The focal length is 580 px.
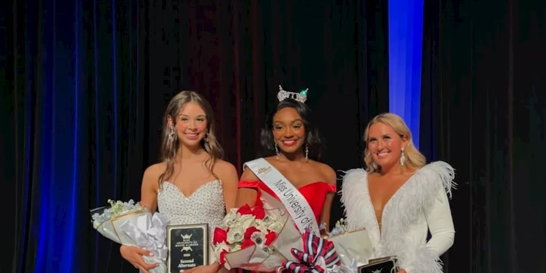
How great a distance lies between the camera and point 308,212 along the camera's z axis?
2.57m

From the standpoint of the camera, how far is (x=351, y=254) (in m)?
2.24

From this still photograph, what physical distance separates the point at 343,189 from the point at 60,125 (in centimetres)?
205

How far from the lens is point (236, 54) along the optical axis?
3529mm

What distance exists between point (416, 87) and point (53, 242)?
2516 millimetres

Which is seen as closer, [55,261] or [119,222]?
[119,222]

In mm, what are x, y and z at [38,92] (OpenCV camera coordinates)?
(-1507, -282, 3747)

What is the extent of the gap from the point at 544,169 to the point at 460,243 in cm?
65

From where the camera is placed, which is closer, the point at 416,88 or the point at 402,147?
the point at 402,147

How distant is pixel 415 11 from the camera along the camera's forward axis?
3.70 metres

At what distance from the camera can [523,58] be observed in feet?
11.2

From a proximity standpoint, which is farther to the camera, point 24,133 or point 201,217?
point 24,133

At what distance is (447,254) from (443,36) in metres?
1.32

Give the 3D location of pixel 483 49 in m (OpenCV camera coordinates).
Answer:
(1.28, -0.53, 3.47)

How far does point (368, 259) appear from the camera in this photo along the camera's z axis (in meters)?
2.27

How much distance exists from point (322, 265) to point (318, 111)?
4.85ft

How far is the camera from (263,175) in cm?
267

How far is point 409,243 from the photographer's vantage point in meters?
2.31

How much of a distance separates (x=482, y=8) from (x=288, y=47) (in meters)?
1.20

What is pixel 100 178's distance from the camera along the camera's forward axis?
3612 millimetres

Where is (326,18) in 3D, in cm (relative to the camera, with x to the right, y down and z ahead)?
(32, -72, 351)
